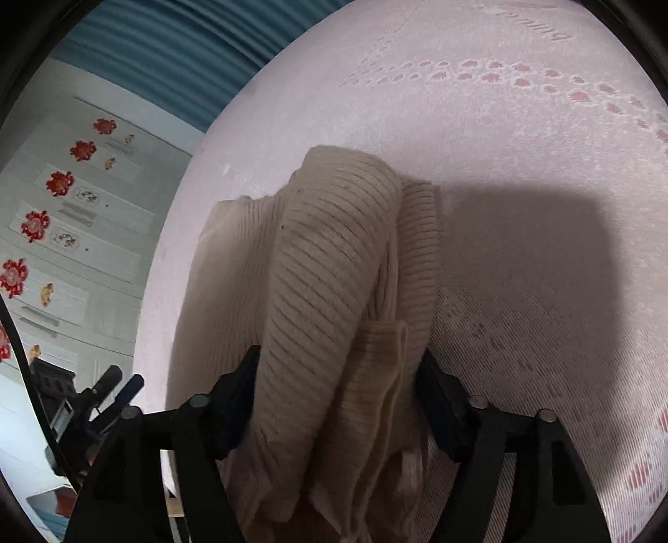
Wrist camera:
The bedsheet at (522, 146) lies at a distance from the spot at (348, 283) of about 4 inches.
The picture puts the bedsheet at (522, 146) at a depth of 3 inches.
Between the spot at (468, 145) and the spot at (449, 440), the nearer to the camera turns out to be the spot at (449, 440).
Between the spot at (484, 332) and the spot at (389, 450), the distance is 2 inches.
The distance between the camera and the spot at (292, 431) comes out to 3 inches.
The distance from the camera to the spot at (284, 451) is 3 inches.
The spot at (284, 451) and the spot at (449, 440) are 2 inches apart.
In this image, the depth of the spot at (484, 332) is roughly 3 inches.
